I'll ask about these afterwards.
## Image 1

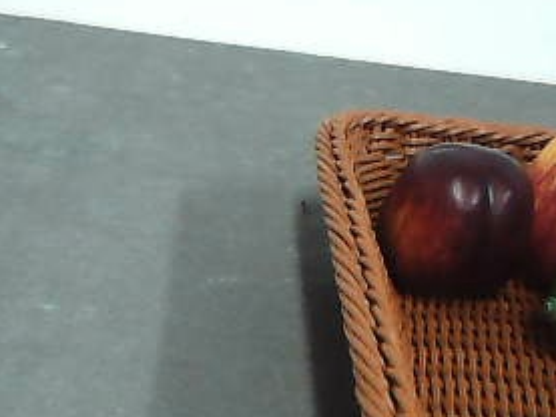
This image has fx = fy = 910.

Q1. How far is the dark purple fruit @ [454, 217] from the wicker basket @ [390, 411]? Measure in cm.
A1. About 15.1 cm.

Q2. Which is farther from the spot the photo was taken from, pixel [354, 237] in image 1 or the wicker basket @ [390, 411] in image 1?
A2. Pixel [354, 237] in image 1.

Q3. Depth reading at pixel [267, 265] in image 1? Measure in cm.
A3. About 42.3 cm.

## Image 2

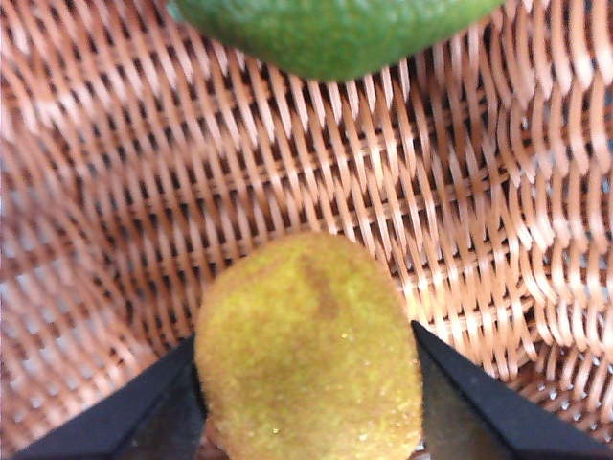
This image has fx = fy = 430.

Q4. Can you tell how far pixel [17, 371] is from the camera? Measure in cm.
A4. About 11.7 cm.

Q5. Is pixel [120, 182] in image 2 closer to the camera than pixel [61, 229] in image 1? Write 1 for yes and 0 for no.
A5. 1

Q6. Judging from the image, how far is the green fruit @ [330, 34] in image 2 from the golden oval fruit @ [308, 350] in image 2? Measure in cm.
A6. About 6.5 cm.

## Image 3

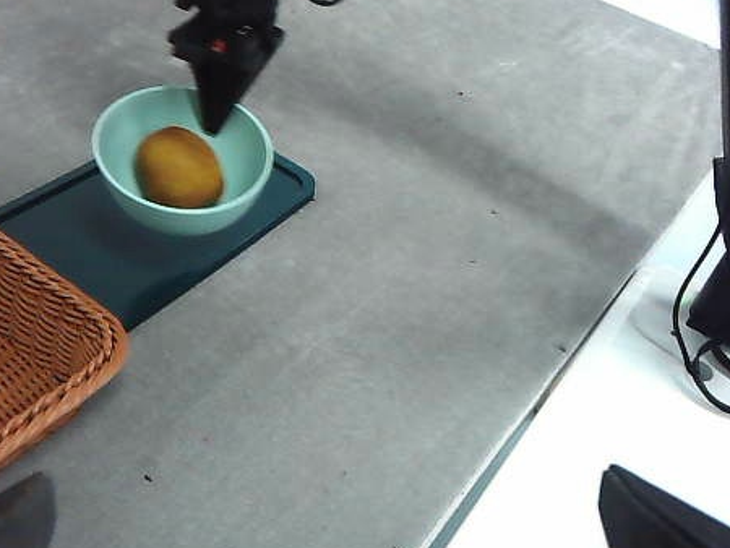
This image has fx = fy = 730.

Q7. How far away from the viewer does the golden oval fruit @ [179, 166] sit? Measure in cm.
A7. About 56.2 cm.

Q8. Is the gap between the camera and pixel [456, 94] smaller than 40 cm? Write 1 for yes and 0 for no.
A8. 0

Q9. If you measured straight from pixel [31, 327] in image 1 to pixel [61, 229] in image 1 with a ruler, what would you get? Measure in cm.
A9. About 8.3 cm.

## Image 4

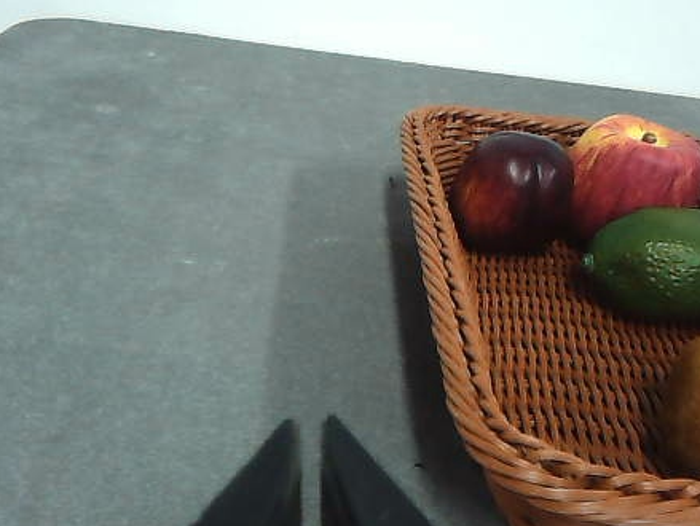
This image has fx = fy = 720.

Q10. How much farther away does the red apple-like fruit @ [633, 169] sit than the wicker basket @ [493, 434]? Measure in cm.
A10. About 16.4 cm.

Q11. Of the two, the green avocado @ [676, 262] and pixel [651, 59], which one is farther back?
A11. Pixel [651, 59].

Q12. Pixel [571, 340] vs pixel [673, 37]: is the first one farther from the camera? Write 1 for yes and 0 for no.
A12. 0

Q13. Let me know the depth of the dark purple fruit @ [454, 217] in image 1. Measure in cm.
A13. About 37.5 cm.

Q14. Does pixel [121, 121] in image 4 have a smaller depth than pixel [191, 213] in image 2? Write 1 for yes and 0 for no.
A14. 0

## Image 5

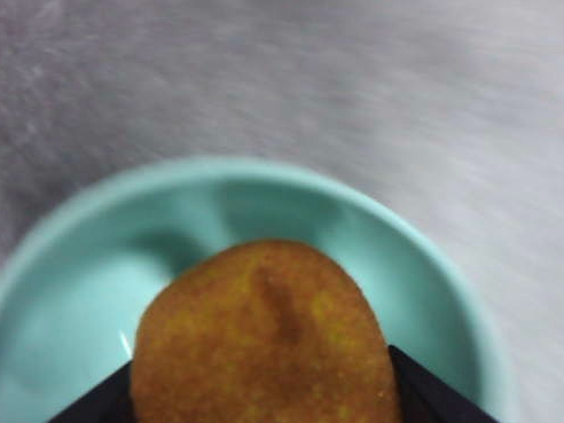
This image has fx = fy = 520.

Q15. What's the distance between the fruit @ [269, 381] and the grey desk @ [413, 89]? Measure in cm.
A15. About 11.0 cm.

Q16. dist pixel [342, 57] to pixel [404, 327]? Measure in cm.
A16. About 8.4 cm.

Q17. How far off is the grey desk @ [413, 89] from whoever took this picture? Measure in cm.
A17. About 16.4 cm.

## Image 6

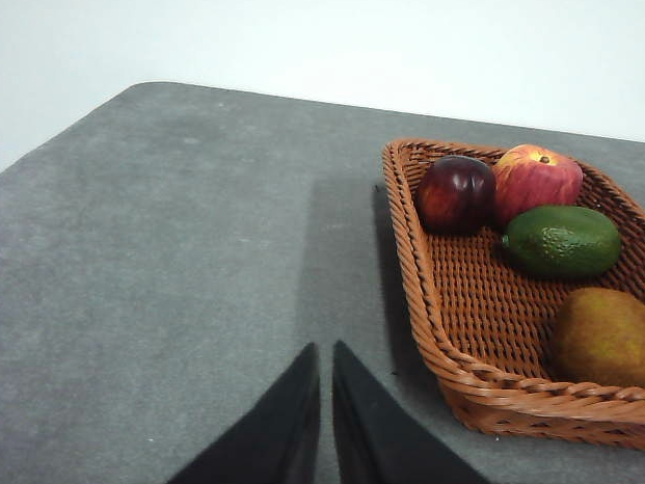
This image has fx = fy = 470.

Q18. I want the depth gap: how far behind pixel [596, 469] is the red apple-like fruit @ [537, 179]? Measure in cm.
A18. About 13.0 cm.

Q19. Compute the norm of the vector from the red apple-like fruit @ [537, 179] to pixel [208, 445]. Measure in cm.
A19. About 29.8 cm.

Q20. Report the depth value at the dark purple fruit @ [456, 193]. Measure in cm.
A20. About 36.5 cm.

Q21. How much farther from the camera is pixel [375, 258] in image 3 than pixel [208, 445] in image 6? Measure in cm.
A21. 38.7 cm.

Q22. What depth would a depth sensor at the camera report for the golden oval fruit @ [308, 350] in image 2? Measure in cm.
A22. About 8.9 cm.

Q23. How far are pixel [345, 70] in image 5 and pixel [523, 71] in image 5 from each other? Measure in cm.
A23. About 5.4 cm.

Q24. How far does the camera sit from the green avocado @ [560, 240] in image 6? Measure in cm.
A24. About 32.6 cm.

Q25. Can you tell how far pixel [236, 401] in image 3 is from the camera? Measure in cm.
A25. About 49.0 cm.

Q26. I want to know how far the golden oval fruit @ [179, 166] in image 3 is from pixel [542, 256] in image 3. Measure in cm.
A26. About 31.4 cm.

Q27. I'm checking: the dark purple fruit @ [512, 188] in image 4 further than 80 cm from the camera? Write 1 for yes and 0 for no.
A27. 0

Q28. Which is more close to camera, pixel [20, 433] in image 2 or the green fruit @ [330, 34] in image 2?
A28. The green fruit @ [330, 34] in image 2.

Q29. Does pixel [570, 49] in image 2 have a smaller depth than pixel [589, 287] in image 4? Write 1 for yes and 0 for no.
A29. 1

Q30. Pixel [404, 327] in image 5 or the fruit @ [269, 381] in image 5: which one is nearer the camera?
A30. The fruit @ [269, 381] in image 5.

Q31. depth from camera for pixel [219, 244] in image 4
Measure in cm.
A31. About 38.8 cm.

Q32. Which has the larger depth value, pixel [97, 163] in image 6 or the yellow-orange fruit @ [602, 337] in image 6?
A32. Pixel [97, 163] in image 6.

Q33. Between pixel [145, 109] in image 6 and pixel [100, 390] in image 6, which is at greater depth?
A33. Pixel [145, 109] in image 6.

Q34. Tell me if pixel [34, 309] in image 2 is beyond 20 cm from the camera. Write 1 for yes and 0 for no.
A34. 0

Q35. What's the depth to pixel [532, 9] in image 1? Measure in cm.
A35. About 73.3 cm.

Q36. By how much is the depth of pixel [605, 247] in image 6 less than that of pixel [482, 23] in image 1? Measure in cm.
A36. 41.0 cm.

